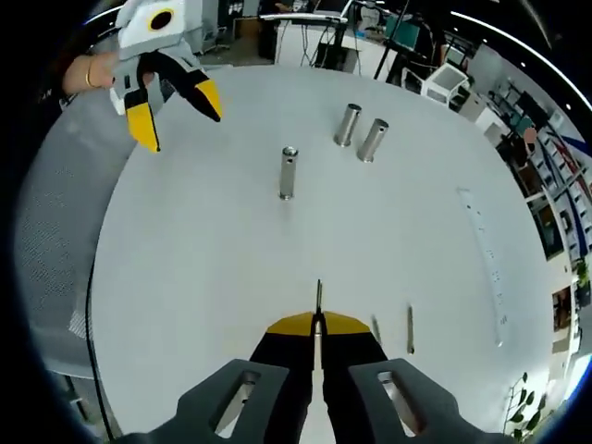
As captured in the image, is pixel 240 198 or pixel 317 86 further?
pixel 317 86

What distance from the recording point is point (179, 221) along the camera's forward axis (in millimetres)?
175

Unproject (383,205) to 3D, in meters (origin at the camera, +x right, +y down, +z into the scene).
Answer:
(0.091, -0.024, 0.226)

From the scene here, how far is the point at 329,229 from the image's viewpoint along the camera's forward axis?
0.654ft

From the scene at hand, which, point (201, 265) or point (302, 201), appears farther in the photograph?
point (302, 201)

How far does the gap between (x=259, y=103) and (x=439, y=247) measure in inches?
14.37

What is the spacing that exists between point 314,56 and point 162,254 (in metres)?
2.110

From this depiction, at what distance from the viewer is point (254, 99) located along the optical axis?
0.973ft

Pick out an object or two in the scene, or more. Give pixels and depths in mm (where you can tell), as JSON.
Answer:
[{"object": "thin cotter pin", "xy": [319, 294]}, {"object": "single pin", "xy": [288, 172], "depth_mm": 171}]

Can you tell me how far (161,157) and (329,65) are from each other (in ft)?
7.938

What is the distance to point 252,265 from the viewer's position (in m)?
0.170

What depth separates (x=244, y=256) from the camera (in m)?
0.173

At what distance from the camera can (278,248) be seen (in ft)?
0.596

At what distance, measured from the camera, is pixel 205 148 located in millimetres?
225

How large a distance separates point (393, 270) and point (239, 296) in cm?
15.5

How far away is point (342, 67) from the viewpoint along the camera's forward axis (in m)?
1.623

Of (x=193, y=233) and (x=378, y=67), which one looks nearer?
(x=193, y=233)

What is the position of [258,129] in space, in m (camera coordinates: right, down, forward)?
(-0.073, -0.138, 0.254)
